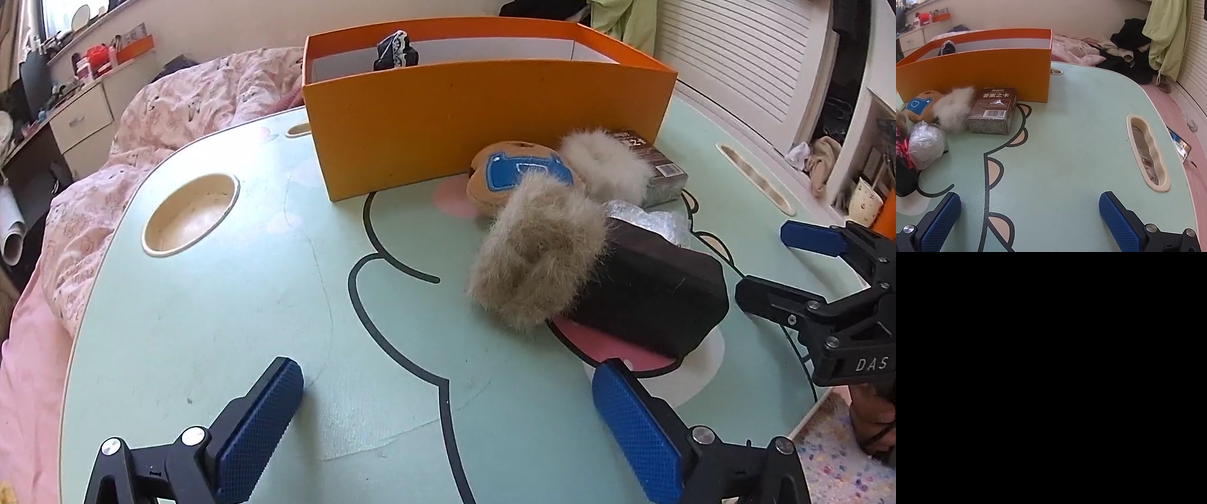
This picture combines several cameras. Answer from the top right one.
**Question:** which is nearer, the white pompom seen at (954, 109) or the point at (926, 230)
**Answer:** It's the point at (926, 230).

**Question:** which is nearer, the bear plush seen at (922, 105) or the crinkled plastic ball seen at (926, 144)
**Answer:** It's the crinkled plastic ball.

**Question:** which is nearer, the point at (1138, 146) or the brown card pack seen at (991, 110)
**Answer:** It's the brown card pack seen at (991, 110).

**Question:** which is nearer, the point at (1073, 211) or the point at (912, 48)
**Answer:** It's the point at (1073, 211).

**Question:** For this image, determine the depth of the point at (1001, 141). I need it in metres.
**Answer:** I'd estimate 0.147m.

